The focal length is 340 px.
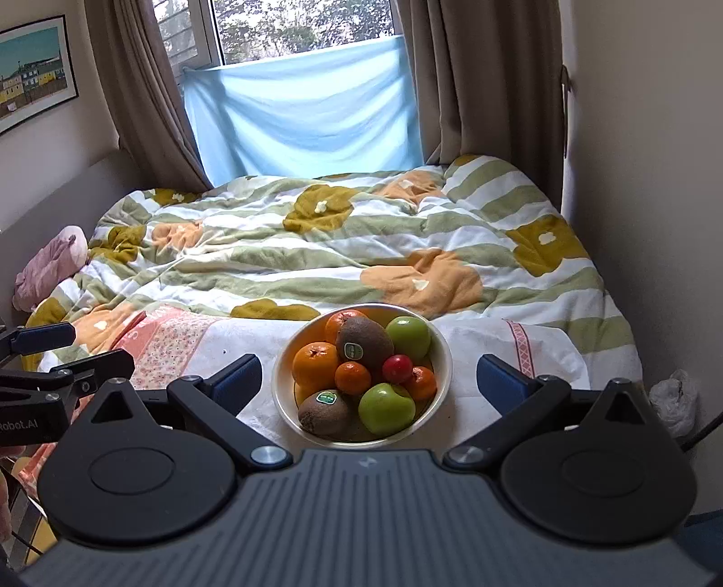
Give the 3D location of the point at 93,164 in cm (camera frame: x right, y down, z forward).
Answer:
(-138.5, -58.4, 122.2)

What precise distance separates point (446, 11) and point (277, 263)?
101.3 cm

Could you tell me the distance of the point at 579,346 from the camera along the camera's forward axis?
1.730 ft

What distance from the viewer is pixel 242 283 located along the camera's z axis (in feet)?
2.956

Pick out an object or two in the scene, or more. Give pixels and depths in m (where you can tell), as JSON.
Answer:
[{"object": "white bag", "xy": [673, 402]}, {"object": "pink patterned cloth", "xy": [167, 343], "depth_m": 0.473}, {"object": "cream bowl", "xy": [442, 348], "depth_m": 0.363}, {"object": "pink soft toy", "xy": [50, 267]}, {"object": "white cloth", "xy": [479, 339], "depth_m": 0.401}, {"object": "flowered duvet", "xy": [353, 244], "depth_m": 0.917}]

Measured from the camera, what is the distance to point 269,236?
3.443 ft

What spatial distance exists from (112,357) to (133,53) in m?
1.752

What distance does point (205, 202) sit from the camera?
1.383 metres

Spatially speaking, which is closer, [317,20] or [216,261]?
[216,261]

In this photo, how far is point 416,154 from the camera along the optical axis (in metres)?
1.481

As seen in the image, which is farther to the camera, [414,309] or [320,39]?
[320,39]

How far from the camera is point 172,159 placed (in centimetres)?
143.6

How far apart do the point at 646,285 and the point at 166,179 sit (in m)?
2.070

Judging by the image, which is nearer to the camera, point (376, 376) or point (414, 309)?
point (376, 376)

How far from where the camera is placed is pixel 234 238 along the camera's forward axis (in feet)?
3.486

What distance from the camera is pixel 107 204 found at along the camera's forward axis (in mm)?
1236

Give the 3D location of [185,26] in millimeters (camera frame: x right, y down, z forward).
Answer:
(-923, -1295, 1168)

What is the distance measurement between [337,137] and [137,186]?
3.603 feet
